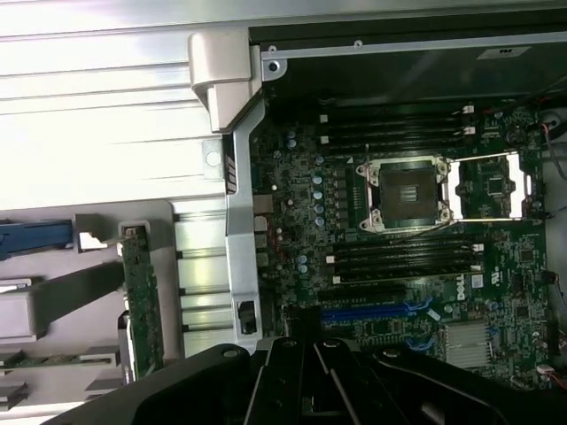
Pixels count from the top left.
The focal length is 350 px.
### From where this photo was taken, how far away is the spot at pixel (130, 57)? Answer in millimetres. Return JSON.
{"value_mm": 359}

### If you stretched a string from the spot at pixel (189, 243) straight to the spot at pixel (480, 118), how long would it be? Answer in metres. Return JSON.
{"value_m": 0.322}

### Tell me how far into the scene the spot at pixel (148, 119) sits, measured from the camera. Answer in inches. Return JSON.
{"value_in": 14.3}

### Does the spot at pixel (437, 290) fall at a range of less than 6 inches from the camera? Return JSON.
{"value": false}

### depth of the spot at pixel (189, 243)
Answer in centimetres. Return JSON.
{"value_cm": 36.7}

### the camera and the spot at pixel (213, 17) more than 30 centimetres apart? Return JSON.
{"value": true}

